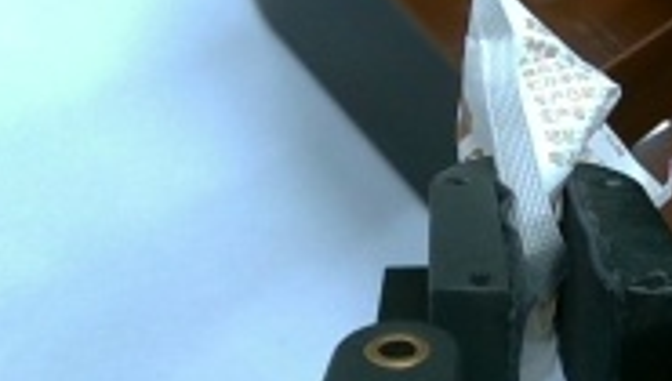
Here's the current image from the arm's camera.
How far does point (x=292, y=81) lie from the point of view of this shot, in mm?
232 millimetres
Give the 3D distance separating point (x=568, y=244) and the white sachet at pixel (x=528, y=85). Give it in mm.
27 millimetres
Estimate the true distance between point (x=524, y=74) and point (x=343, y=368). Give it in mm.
58 millimetres
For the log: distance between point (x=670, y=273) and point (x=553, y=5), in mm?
188 millimetres
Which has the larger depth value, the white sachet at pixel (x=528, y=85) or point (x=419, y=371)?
the white sachet at pixel (x=528, y=85)
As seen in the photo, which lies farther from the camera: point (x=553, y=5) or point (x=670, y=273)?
point (x=553, y=5)
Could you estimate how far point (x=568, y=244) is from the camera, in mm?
91 millimetres
